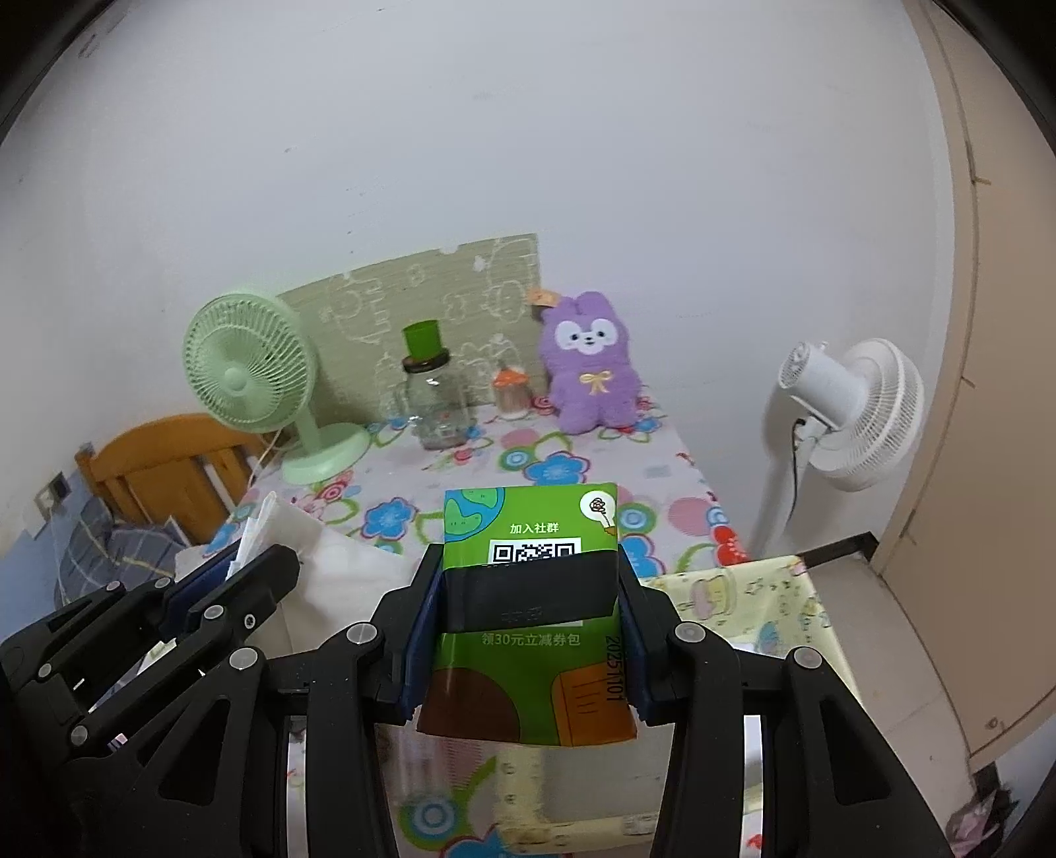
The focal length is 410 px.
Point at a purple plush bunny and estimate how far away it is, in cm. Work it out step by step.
Location: (595, 385)
Edges: (550, 372), (628, 353)
Span in pixels = √((628 − 550)² + (372 − 353)²) = 80 px
Real span ≈ 11.9 cm
Distance from the camera = focal length × real span / span in pixels = 410 × 11.9 / 80 = 61.0 cm
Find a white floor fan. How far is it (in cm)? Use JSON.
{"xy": [863, 400], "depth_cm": 49.9}
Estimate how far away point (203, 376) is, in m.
0.424
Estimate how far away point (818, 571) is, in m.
1.035
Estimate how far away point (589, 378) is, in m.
0.557
